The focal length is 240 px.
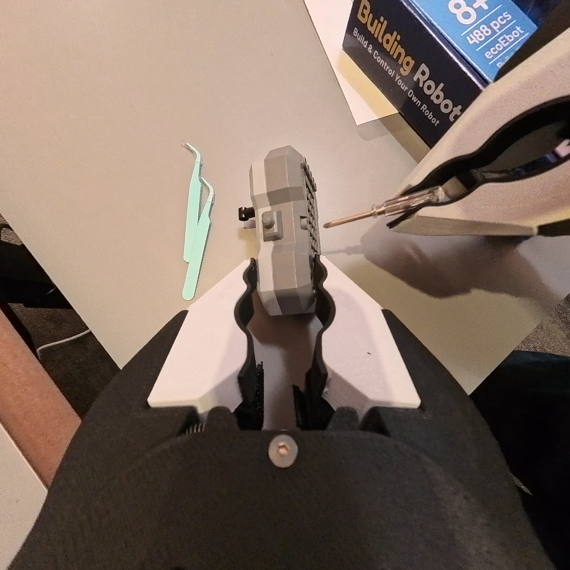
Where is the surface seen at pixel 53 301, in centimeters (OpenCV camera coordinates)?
(-30.3, 2.2, 31.4)

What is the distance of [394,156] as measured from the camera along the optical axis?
21.4cm

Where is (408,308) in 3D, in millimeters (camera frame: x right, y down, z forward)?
(103, 20, 199)

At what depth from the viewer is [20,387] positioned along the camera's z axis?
0.375ft

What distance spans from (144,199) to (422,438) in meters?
0.226

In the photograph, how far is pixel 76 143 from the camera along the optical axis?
0.194m

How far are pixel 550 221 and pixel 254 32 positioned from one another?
0.276 meters

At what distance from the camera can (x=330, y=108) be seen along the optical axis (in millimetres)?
215

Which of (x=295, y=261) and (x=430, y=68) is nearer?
(x=295, y=261)

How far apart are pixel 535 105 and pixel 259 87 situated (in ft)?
0.667

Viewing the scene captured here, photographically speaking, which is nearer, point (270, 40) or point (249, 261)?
point (249, 261)

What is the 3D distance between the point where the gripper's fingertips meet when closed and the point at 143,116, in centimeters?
18.1

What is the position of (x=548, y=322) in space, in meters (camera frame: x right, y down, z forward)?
(1.113, 0.157, 1.011)

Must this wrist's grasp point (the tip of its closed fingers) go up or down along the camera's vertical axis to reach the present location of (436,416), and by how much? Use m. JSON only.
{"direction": "down", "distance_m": 0.048}

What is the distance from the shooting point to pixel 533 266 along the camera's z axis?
0.211 meters

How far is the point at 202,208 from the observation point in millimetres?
197

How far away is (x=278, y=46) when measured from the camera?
0.219 meters

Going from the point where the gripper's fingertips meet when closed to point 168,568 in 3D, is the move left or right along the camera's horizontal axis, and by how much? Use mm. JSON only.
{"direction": "left", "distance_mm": 18}

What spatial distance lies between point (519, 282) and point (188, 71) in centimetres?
34.2

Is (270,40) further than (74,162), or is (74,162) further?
(270,40)

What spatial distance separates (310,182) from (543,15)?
0.205 meters

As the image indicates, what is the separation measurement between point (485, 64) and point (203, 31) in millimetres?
230

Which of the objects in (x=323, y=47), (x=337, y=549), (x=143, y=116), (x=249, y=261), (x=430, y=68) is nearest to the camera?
(x=337, y=549)

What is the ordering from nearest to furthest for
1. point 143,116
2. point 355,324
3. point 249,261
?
point 355,324 → point 249,261 → point 143,116

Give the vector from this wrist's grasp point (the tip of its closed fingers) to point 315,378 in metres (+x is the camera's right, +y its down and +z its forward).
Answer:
(0.023, 0.086, 0.029)

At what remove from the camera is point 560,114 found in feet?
0.283

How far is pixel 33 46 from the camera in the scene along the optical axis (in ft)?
0.659
